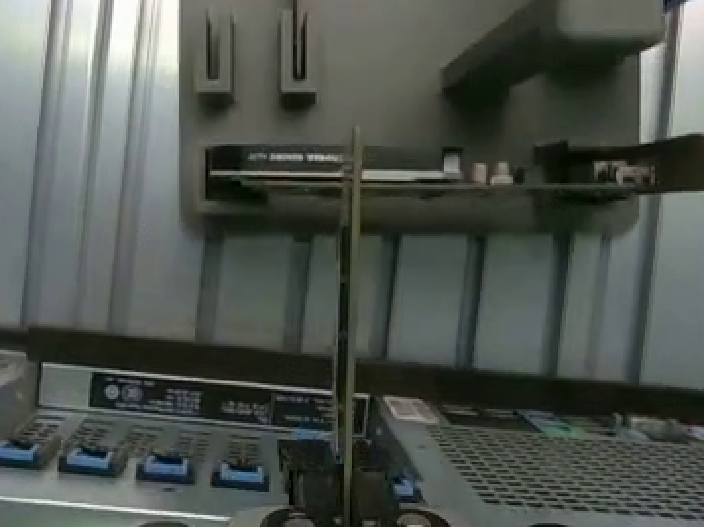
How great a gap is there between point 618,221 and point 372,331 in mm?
124

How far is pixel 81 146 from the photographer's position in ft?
1.10

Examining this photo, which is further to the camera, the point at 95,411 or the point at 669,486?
the point at 95,411

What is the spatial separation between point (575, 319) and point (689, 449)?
7.7 cm

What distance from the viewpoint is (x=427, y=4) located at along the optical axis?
34.5 cm

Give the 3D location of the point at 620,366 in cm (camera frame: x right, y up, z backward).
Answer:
(12.3, -4.7, -37.0)

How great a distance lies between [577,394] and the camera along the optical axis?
352mm

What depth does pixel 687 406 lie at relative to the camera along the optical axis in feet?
1.18

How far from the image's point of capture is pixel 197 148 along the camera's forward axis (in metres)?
0.34

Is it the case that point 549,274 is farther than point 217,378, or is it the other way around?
point 549,274

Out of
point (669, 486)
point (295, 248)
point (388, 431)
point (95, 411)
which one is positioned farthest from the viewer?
point (295, 248)

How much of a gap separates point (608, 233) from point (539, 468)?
5.64 inches

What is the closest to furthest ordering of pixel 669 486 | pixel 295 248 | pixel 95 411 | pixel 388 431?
pixel 669 486
pixel 388 431
pixel 95 411
pixel 295 248

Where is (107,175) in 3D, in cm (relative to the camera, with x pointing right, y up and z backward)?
(-11.0, 3.9, -33.7)

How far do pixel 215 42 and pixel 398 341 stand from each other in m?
0.16

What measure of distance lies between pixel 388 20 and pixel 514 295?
0.451ft

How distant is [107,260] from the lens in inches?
13.32

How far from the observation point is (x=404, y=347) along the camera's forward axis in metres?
0.36

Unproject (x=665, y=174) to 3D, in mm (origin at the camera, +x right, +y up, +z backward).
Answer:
(107, 31, -272)

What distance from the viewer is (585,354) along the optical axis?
14.50 inches

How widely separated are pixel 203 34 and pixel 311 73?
1.88 inches

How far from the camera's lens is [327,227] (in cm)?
35.2
